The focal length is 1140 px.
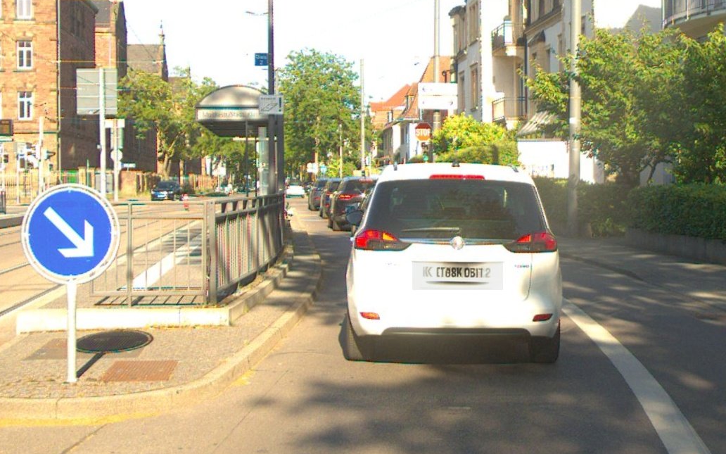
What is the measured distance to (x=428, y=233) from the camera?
877 cm

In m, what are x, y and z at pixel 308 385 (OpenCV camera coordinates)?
(-0.41, 1.14, 8.71)

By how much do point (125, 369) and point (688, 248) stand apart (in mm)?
14497

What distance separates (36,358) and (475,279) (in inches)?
129

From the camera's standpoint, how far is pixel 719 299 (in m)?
14.4

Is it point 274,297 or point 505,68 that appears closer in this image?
point 274,297

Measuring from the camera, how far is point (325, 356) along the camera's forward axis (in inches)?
394

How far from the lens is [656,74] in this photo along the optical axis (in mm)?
24115

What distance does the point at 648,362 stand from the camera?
9616 millimetres

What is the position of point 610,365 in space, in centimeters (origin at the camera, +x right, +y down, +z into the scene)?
(207, 111, 942)

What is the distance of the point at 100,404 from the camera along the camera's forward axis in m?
7.65

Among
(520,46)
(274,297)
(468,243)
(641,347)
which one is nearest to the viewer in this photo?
(468,243)

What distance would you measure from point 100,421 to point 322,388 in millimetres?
1733

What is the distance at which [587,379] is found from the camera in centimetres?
890

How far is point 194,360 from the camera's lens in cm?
897

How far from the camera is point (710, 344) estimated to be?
1068cm

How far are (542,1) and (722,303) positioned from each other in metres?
41.9

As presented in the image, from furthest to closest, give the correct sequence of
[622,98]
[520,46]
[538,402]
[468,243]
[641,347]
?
[520,46] > [622,98] > [641,347] > [468,243] > [538,402]

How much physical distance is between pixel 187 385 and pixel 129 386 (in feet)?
1.26

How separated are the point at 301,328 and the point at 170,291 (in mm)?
1665

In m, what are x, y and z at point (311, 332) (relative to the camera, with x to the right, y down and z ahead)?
(-0.50, 1.00, 11.43)

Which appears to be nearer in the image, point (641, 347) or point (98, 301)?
point (641, 347)

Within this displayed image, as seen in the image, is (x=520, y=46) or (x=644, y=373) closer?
(x=644, y=373)
